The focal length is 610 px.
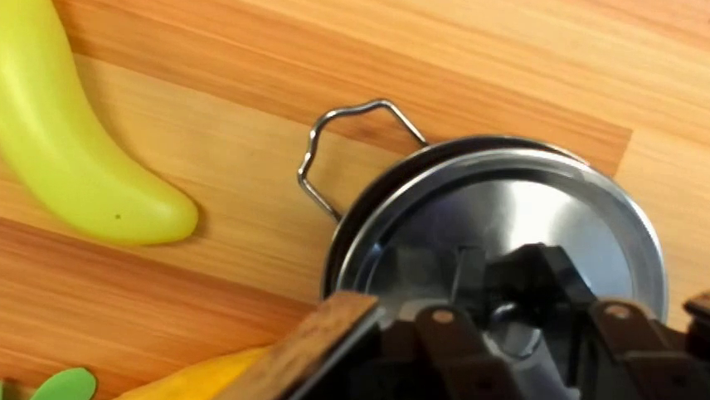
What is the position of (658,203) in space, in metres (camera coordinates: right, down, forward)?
(0.103, 0.001, 0.199)

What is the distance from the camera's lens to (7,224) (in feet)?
0.71

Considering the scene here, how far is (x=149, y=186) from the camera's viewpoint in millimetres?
196

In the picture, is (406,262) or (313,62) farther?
(313,62)

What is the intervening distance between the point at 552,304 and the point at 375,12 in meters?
0.11

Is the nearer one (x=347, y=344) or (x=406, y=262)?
(x=347, y=344)

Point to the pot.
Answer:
(376,188)

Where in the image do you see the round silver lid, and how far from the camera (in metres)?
(545, 215), 0.170 metres

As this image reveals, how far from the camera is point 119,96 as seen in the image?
0.20 metres

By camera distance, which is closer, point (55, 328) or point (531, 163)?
point (531, 163)

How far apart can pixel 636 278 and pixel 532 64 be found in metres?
0.07

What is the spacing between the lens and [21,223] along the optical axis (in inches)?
8.54

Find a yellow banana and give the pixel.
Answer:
[65,114]

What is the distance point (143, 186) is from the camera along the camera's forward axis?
19.5cm

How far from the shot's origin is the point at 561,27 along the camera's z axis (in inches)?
7.49

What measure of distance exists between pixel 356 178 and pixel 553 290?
0.09m

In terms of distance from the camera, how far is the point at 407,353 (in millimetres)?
113

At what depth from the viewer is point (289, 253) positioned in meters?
0.21

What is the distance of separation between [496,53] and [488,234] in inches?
2.42

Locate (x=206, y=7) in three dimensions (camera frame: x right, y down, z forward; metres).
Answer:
(-0.046, -0.060, 0.197)
